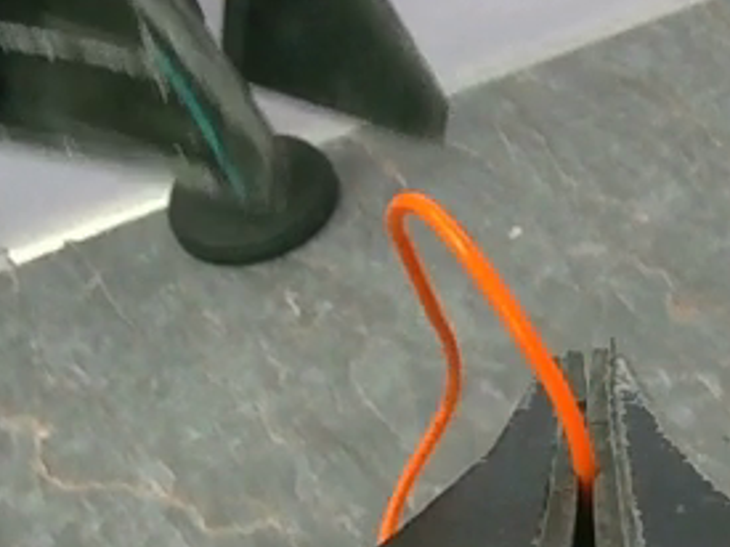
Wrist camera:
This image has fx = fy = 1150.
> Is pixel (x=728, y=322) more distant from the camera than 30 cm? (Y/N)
Y
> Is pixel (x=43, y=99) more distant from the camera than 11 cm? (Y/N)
Y
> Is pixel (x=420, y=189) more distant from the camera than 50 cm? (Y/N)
Y
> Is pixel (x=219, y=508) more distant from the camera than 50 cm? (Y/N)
Y
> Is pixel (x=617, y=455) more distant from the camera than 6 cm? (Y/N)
Y
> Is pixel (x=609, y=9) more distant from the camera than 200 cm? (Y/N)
N
